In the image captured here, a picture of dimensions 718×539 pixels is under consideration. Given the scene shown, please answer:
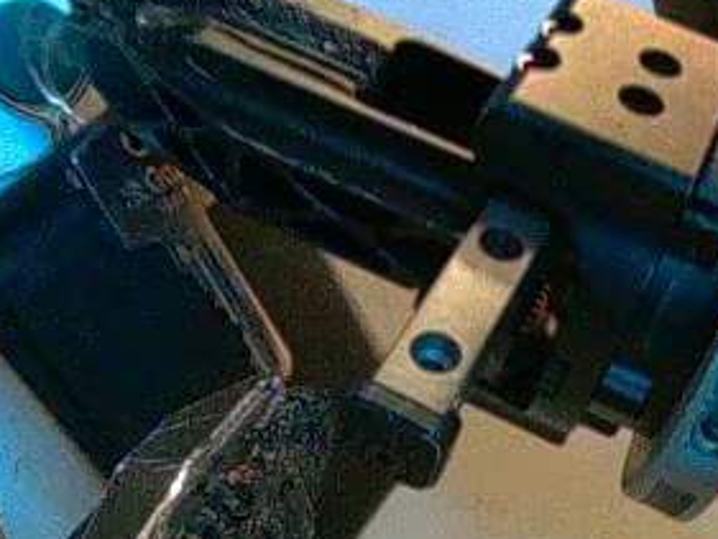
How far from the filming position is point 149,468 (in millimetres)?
87

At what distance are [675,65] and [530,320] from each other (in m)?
0.040

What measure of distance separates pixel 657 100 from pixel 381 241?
1.75 inches

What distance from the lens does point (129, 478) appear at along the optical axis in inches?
3.40

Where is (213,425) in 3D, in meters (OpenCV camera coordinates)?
(-0.013, 0.014, 0.095)

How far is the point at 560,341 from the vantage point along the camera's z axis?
0.137 meters

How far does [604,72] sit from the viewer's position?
0.434ft

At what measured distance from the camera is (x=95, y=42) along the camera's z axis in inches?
6.07

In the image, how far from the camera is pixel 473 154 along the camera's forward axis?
131mm

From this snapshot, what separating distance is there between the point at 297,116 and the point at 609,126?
0.136 ft

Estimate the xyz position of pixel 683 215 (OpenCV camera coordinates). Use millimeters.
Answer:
(40, -7, 124)

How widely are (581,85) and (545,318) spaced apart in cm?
3.1

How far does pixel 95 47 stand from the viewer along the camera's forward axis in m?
0.155

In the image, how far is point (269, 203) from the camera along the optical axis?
0.516ft

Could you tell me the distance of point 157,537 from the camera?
0.079 m

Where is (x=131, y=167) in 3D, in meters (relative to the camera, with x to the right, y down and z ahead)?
(-0.036, -0.017, 0.175)

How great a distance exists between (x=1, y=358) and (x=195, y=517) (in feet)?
0.410
